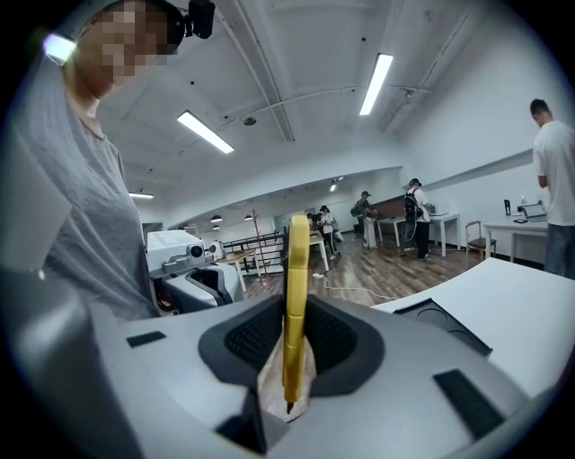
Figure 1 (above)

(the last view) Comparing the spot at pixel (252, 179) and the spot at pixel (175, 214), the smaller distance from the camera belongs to the spot at pixel (252, 179).
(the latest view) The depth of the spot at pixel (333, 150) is 10 feet.
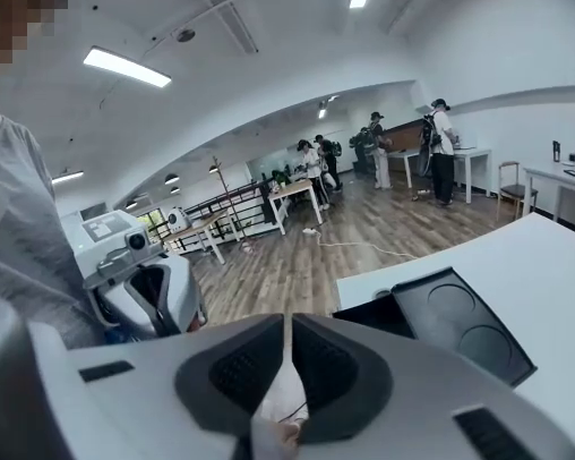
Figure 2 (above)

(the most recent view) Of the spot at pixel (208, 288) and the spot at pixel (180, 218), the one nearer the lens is the spot at pixel (208, 288).
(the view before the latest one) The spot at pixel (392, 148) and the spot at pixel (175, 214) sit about 23 feet from each other.
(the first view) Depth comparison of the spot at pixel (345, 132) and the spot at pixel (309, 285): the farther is the spot at pixel (345, 132).
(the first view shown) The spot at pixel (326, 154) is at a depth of 10 feet.
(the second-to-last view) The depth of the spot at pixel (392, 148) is 9 feet.
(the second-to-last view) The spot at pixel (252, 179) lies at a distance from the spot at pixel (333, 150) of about 7 feet.
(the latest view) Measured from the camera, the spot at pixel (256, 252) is 9 feet away.
